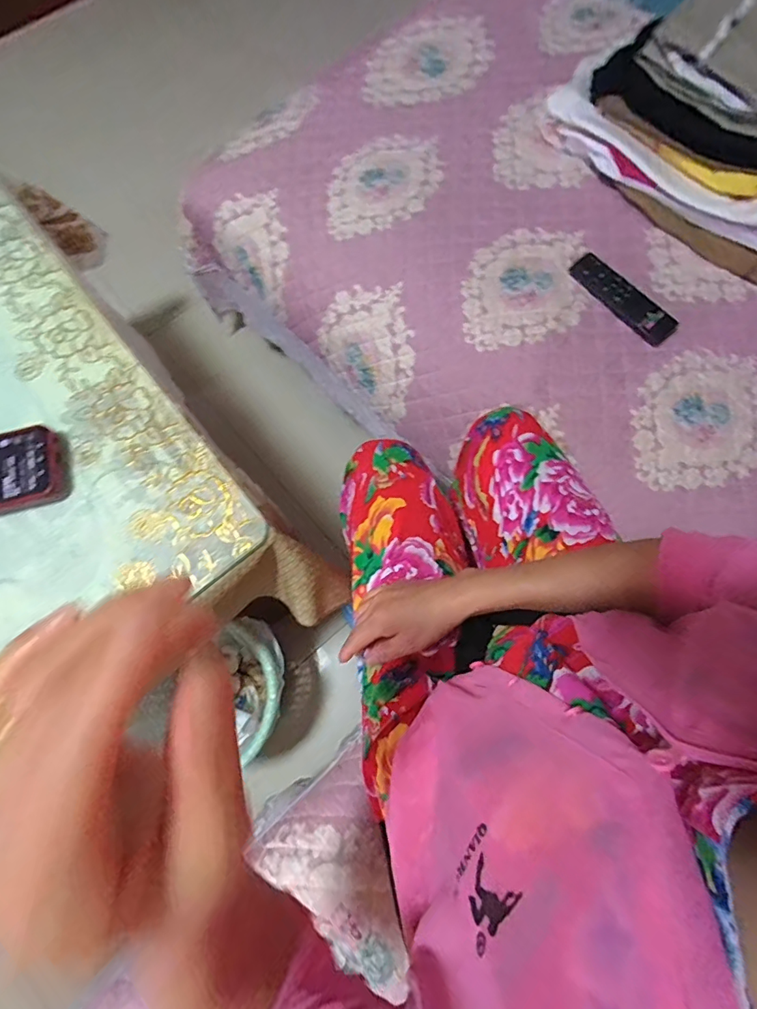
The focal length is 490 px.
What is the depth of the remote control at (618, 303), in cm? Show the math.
Edge pixels: (575, 261), (669, 337)
Physical size across the line of sight ≈ 15.5 cm
Size in the image = √((669 − 575)² + (337 − 261)²) = 121 px
Depth = focal length × physical size ÷ size in the image = 490 × 15.5 ÷ 121 = 62.8 cm
